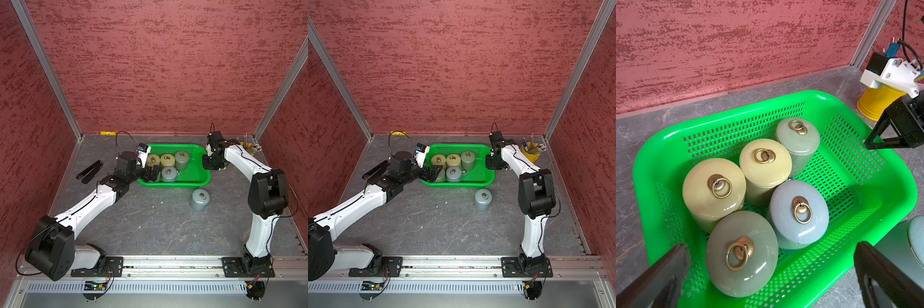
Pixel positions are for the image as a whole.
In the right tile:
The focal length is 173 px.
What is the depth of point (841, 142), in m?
0.38
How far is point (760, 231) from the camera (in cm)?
20.5
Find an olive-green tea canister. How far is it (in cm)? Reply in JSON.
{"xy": [742, 253], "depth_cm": 18.2}
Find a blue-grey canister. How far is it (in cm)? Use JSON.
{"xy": [799, 213], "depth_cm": 22.1}
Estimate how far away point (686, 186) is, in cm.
21.8
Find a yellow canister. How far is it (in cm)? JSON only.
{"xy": [713, 189], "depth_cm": 21.7}
